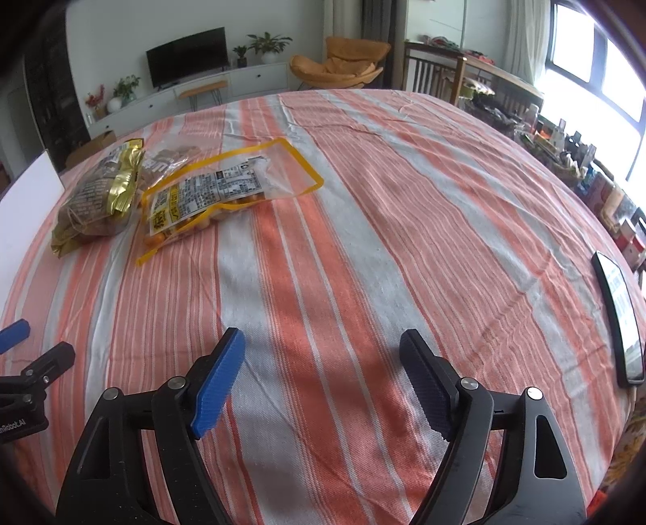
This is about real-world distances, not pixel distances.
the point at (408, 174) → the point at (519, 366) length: 19.1 centimetres
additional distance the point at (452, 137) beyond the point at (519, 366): 18.9 centimetres
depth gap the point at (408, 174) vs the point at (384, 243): 5.7 centimetres
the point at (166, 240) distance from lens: 15.4 centimetres
